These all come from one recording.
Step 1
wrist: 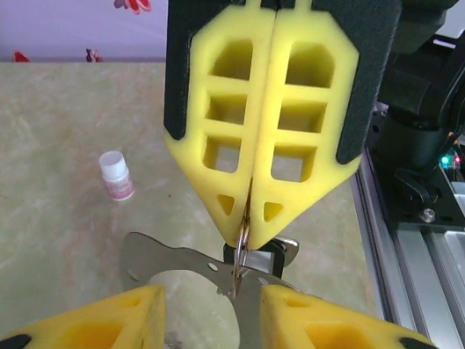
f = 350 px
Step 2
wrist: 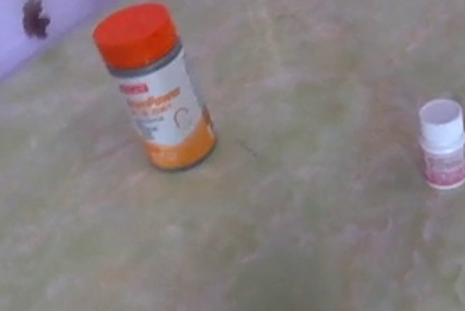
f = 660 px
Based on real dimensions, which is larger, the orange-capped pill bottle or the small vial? orange-capped pill bottle
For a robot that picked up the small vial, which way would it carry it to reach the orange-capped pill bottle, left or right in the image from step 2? left
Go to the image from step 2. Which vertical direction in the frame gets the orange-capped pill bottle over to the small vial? down
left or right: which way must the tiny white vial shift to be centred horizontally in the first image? right
